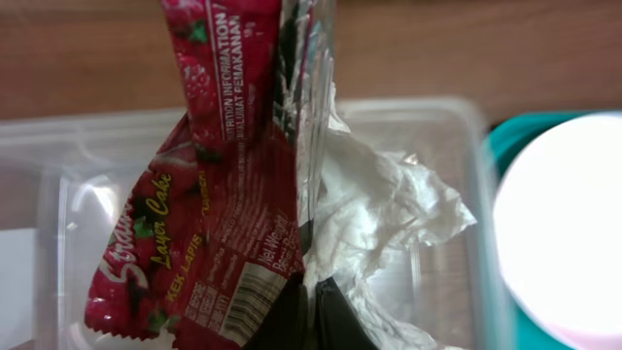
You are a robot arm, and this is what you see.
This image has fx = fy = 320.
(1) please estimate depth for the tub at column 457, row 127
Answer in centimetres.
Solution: 27.3 centimetres
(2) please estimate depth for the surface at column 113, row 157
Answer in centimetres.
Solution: 26.0 centimetres
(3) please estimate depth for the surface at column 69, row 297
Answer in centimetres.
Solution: 25.5 centimetres
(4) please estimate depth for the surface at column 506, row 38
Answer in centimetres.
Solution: 28.1 centimetres
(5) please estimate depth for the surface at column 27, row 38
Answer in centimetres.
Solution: 28.9 centimetres
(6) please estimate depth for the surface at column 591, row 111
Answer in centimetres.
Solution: 27.2 centimetres
